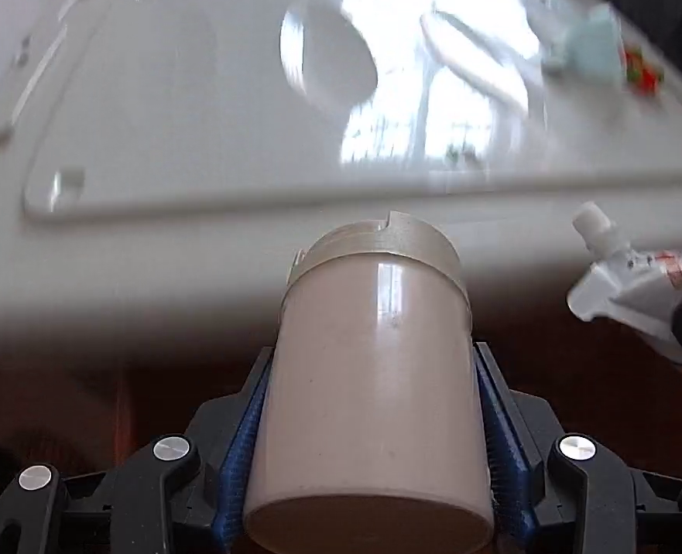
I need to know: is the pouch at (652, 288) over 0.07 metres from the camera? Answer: Yes
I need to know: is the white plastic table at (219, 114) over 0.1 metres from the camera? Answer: Yes
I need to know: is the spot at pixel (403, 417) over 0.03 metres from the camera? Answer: Yes
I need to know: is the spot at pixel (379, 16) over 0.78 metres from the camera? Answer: No
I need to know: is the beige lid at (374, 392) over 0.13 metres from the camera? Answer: No
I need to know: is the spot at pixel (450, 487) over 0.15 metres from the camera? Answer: No
